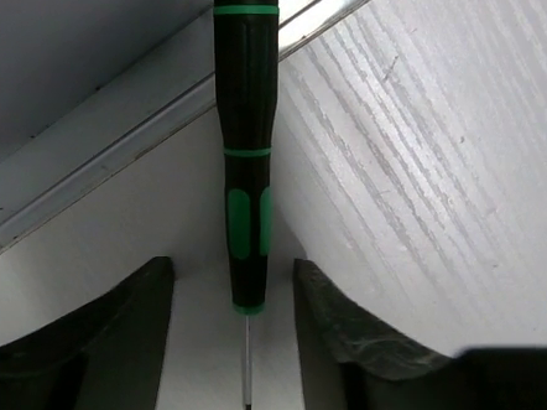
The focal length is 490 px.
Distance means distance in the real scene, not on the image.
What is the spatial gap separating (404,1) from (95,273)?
0.12 m

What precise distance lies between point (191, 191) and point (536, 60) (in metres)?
0.10

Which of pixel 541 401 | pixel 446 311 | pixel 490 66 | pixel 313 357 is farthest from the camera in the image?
pixel 446 311

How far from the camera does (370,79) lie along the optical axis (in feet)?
0.45

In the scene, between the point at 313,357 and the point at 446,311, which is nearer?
the point at 313,357

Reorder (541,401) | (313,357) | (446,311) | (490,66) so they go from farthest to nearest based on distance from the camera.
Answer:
(446,311)
(490,66)
(313,357)
(541,401)

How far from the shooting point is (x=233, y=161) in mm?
127

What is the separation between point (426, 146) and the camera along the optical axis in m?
0.14

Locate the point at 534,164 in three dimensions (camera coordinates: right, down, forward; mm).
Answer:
(76, -12, 145)

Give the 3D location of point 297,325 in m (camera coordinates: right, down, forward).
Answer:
(0.007, 0.035, 0.141)

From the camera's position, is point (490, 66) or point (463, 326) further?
point (463, 326)

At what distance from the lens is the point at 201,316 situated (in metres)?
0.16

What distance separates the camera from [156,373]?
0.12 m

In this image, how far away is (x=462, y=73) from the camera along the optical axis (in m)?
0.14

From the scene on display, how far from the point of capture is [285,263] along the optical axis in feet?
0.50

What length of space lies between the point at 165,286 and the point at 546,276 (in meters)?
0.12

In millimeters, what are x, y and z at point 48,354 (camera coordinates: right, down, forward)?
(-35, 23, 73)

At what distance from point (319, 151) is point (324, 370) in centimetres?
7.2

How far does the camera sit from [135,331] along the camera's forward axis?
103 millimetres

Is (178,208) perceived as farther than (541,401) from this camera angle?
Yes

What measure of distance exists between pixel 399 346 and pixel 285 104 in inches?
3.09

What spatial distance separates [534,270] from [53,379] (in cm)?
14.4

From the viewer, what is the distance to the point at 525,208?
14.9cm
